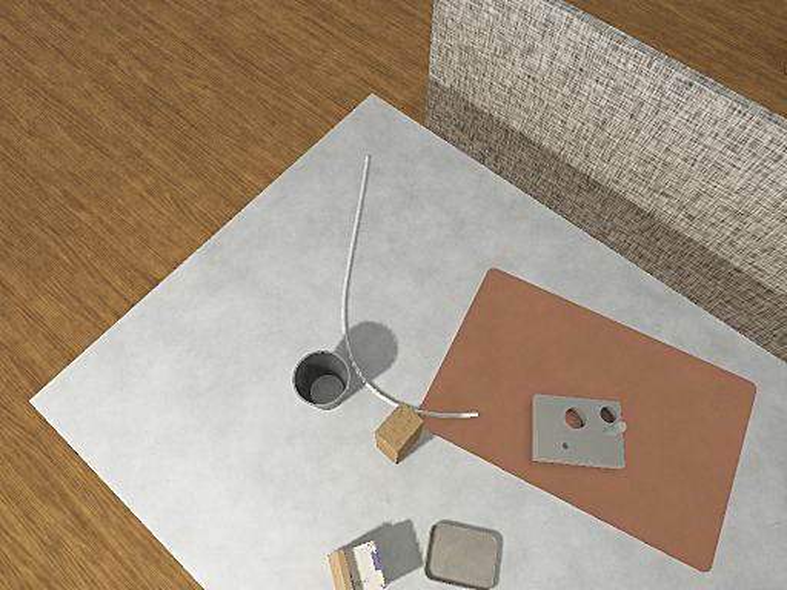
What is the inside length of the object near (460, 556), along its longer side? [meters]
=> Around 0.090 m
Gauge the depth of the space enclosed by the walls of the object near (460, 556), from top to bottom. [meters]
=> Around 0.008 m
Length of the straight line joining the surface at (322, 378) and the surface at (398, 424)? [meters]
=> Around 0.196 m
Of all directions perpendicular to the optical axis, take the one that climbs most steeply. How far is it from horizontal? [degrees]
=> Around 24 deg
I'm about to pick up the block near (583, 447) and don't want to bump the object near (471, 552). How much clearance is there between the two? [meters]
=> Around 0.121 m
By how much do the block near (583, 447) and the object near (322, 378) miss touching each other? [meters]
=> Around 0.279 m
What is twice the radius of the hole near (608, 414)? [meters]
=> Around 0.024 m
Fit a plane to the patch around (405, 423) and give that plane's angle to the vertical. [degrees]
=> Around 90 deg
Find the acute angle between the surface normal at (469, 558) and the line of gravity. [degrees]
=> Around 0 deg
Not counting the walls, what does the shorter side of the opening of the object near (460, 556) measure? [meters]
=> Around 0.070 m
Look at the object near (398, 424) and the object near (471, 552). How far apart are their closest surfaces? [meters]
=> Around 0.095 m
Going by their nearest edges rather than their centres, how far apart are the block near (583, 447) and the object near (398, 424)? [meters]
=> Around 0.167 m
